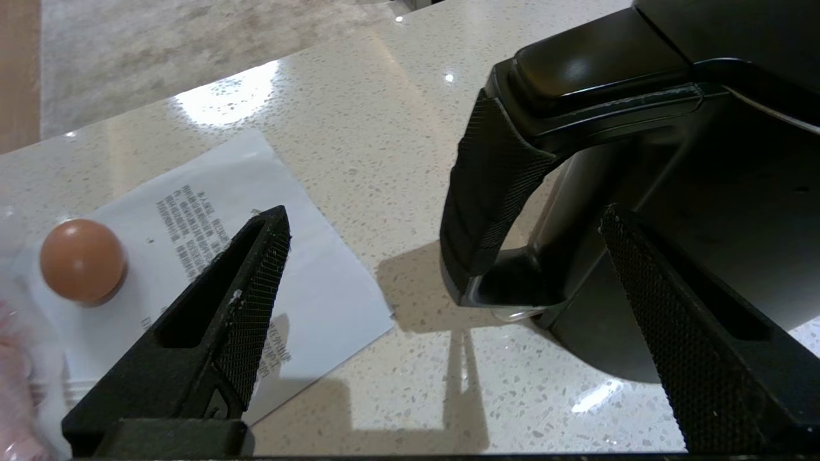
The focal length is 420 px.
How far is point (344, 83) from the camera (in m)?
0.37
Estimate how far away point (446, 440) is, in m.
0.22
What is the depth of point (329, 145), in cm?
33.1
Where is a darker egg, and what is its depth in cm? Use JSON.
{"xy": [82, 260], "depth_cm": 25.4}
